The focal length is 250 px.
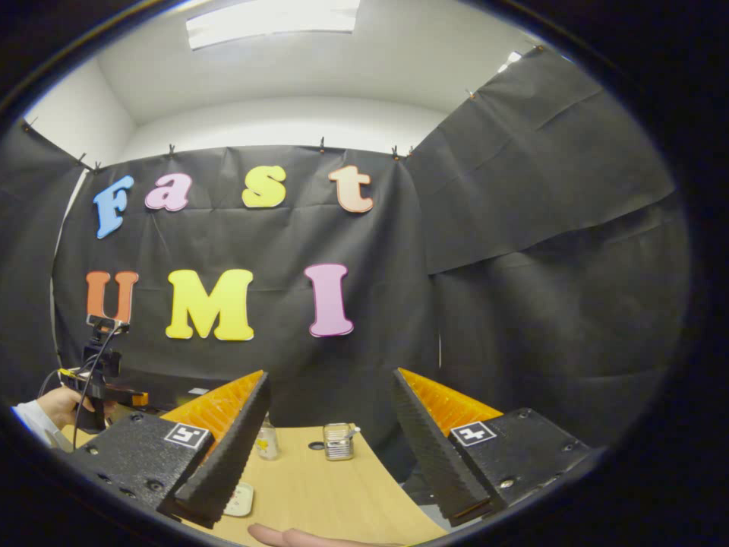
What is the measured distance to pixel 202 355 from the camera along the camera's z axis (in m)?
0.711

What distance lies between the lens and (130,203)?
0.687m

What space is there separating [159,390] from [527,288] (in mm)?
1369

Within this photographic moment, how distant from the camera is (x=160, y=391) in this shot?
0.587 meters

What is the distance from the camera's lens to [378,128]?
154.2 cm

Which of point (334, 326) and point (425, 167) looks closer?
point (334, 326)

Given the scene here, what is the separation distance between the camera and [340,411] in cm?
82.9

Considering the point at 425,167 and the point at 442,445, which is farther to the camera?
the point at 425,167

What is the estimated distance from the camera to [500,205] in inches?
28.60

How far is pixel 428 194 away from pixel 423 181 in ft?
0.332

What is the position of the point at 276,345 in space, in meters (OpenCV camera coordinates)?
(-0.320, 0.303, 0.822)

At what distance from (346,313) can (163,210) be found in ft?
3.190

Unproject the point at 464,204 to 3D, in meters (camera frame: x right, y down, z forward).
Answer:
(0.406, -0.306, 0.884)

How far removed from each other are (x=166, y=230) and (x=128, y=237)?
20.3 cm

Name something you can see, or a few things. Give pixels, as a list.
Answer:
- wooden table (324, 494)

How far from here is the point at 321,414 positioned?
2.633 ft

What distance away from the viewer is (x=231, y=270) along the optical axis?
2.767 feet

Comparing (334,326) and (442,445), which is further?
(334,326)
